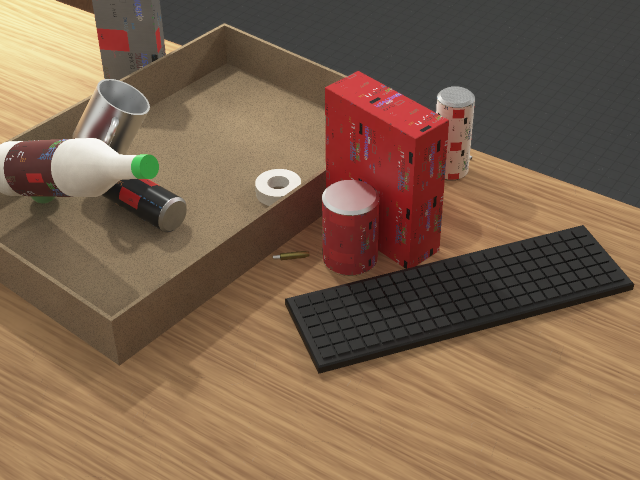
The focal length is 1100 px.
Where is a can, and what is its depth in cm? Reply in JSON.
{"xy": [350, 227], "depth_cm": 140.7}
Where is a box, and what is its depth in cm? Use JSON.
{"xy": [390, 161], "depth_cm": 139.3}
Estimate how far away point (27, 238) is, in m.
1.529
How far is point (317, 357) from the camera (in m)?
1.331
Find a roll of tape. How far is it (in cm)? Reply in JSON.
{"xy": [275, 180], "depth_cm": 160.7}
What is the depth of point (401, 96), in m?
1.408
